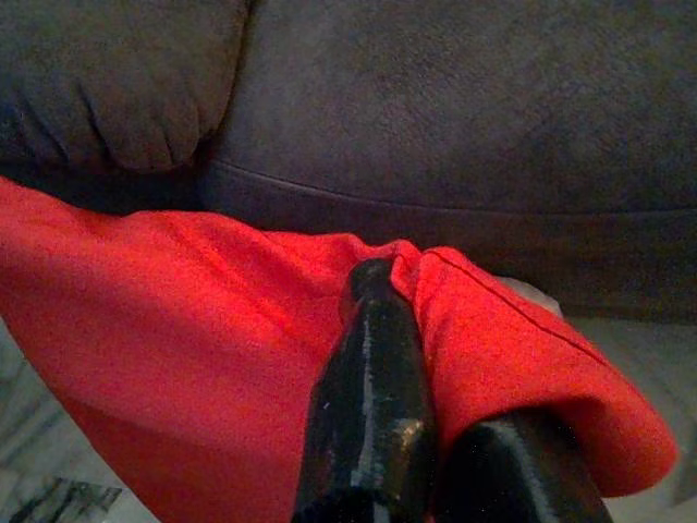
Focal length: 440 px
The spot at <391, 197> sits 28.6 cm from the camera.
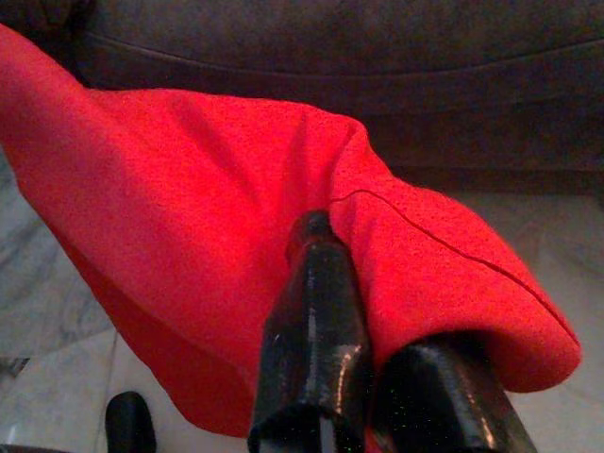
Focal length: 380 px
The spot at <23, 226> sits 74.1 cm from the camera.
